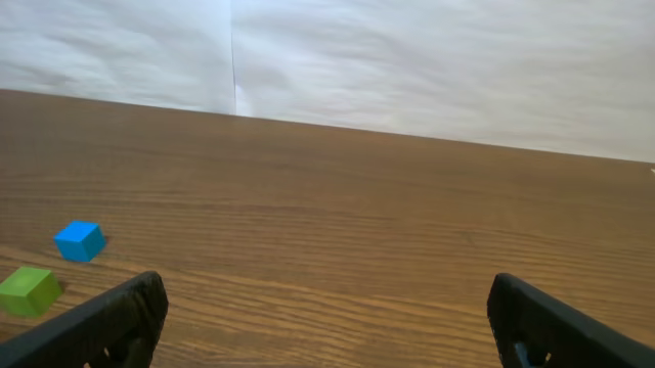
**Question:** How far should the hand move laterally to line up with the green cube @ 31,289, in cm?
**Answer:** left: 22.9 centimeters

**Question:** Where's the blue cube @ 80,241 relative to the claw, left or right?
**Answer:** left

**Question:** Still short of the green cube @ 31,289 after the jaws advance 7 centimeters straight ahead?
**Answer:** yes

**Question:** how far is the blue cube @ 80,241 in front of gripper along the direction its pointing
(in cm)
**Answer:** 16.7 centimeters

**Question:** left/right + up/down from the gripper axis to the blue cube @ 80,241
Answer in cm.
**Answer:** left: 22.8 centimeters, down: 11.4 centimeters

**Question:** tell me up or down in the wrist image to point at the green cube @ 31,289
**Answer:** down

